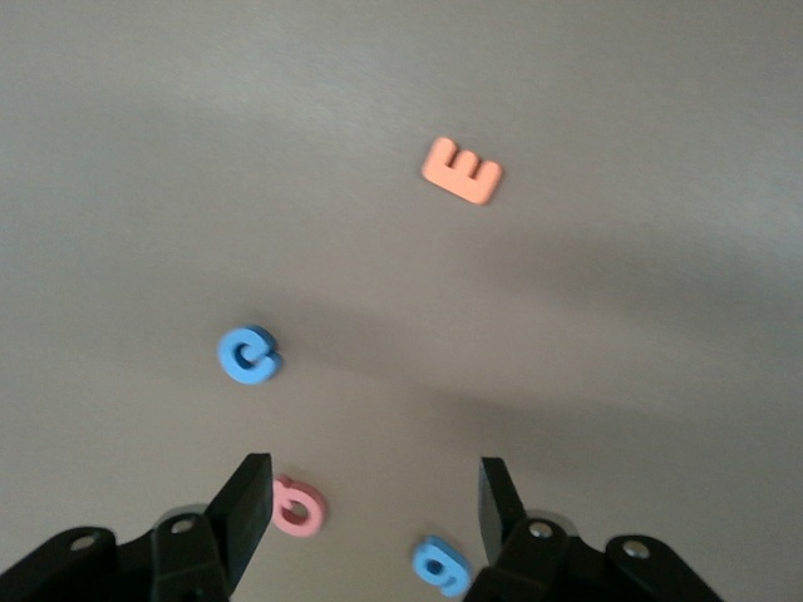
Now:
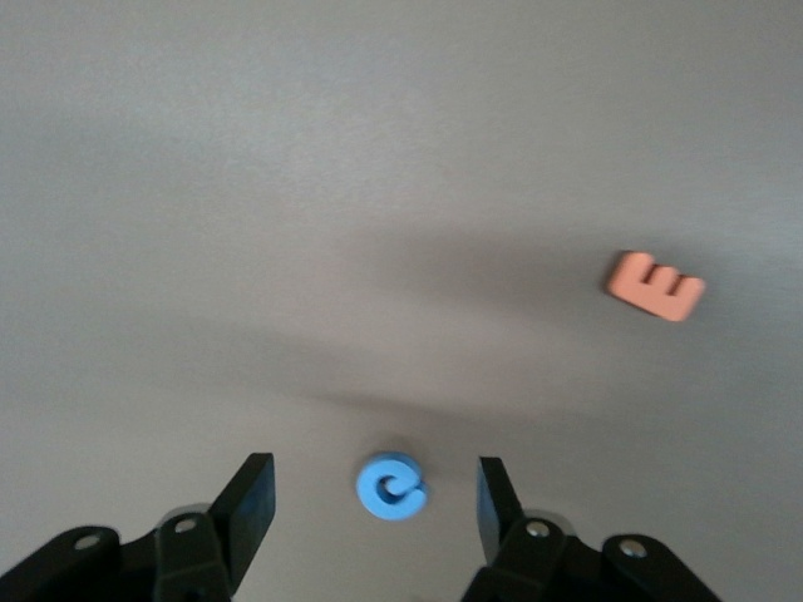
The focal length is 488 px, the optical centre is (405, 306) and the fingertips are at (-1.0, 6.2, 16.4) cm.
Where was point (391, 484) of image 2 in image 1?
[246, 350]
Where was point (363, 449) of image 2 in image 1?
[227, 320]
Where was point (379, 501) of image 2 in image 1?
[235, 365]
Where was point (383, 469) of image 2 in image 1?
[239, 337]
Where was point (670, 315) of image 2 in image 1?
[473, 198]
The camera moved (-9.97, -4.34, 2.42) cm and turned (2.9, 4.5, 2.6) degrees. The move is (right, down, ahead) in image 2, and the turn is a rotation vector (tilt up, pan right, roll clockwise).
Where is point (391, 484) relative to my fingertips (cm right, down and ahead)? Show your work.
Same point in image 1: (246, 350)
Lens distortion: small
Corrected for the turn = (246, 350) rotated by (-2.9, -4.5, -2.6) degrees = (204, 385)
Disparity in x = 204 - 391 = -187 px
Pixels from centre = 204 - 405 = -201 px
Depth = (focal length · move right - pixels from centre · move ahead) / disparity = (488 · (-9.97) - (-201) · 2.42) / (-187) = (-4865.36 - (-486.42)) / (-187) = -4378.94 / (-187) = 23.4 cm
Right of the camera = (x - centre x) · depth / focal length = (391 - 405) · 23.4 / 488 = -0.7 cm
Down from the camera = (y - centre y) · depth / focal length = (484 - 306) · 23.4 / 488 = 8.5 cm
Offset = (right, down, depth) - fingertips = (-0.7, 8.5, 23.4) - (-1.0, 6.2, 16.4) = (0.3, 2.3, 7.0) cm
Between the fingers? no
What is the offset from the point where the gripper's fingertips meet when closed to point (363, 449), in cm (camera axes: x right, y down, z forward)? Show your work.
Same point in image 1: (227, 320)
Lens distortion: small
Corrected for the turn = (227, 320) rotated by (-2.9, -4.5, -2.6) degrees = (183, 355)
Disparity in x = 183 - 363 = -180 px
Pixels from centre = 183 - 405 = -222 px
Depth = (focal length · move right - pixels from centre · move ahead) / disparity = (488 · (-9.97) - (-222) · 2.42) / (-180) = (-4865.36 - (-537.24)) / (-180) = -4328.12 / (-180) = 24.0 cm
Right of the camera = (x - centre x) · depth / focal length = (363 - 405) · 24.0 / 488 = -2.1 cm
Down from the camera = (y - centre y) · depth / focal length = (449 - 306) · 24.0 / 488 = 7.0 cm
Offset = (right, down, depth) - fingertips = (-2.1, 7.0, 24.0) - (-1.0, 6.2, 16.4) = (-1.1, 0.8, 7.6) cm
Between the fingers? no
